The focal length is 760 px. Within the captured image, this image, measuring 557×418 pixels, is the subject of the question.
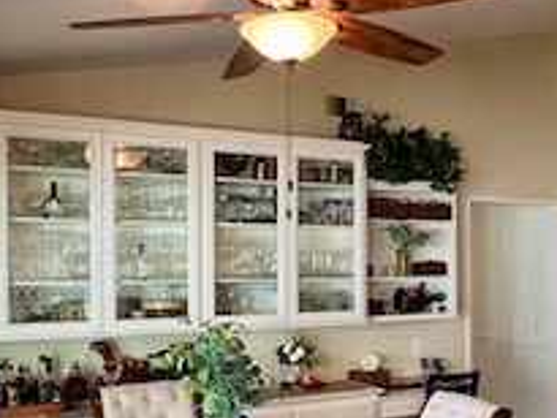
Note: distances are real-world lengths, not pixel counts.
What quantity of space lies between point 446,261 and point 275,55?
2898 mm

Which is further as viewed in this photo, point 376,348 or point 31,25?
point 376,348

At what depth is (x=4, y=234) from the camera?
376 cm

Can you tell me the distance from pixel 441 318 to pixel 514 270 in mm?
1328

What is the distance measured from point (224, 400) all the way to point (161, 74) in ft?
7.99

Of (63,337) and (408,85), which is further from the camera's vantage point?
(408,85)

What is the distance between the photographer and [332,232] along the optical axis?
4.76 metres

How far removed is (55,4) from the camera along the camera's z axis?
3052mm

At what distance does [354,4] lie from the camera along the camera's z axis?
252 cm

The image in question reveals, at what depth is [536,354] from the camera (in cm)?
588

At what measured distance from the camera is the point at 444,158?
5.09m

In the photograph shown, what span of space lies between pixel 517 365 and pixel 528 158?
172 cm

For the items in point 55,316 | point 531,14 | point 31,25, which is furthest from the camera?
point 531,14

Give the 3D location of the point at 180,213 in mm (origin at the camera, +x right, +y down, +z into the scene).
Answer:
(-525, 36, 4253)

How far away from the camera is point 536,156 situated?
5.58 m

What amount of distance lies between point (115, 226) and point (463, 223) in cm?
248

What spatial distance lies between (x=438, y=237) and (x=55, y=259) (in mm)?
2550

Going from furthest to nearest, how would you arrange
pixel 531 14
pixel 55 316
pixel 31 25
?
pixel 531 14
pixel 55 316
pixel 31 25

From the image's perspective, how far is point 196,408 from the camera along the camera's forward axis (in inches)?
136

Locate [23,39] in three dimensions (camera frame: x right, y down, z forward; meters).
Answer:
(-1.09, -0.72, 3.45)

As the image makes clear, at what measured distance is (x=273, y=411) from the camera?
4095mm

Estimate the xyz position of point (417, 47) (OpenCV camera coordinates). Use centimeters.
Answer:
(53, -60, 291)

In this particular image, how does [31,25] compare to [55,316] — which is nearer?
[31,25]
